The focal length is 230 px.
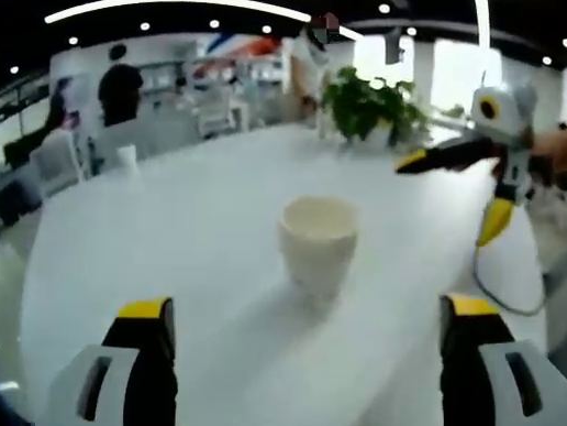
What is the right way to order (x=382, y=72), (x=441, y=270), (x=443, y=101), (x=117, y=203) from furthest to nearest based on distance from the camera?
(x=382, y=72), (x=443, y=101), (x=117, y=203), (x=441, y=270)

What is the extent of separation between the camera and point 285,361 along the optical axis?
191mm

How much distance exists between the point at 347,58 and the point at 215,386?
6.290 metres

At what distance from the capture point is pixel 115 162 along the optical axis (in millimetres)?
728

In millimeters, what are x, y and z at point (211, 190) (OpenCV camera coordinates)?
(-166, -49, 521)

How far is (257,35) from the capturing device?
4.362 metres

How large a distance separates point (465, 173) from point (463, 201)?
27.2 centimetres

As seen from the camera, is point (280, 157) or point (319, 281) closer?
point (319, 281)

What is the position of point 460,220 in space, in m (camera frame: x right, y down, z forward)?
(0.356, 0.021, 0.374)

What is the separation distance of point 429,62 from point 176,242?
18.542ft

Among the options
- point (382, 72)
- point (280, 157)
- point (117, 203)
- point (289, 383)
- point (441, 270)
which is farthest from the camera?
point (382, 72)

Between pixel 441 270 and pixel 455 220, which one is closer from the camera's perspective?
pixel 441 270

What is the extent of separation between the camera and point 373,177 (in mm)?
566

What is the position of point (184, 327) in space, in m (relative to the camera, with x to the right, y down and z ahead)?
(-0.112, 0.127, 0.222)

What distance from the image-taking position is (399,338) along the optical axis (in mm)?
199

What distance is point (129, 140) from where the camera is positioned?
2.480 feet

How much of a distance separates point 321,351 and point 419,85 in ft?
18.368

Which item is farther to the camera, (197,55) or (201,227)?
(197,55)

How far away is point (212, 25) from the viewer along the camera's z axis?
364.5cm

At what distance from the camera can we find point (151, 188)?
0.549 metres

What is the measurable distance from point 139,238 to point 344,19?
544.5 centimetres

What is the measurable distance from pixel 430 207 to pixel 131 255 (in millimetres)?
576

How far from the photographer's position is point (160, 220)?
41.3 cm
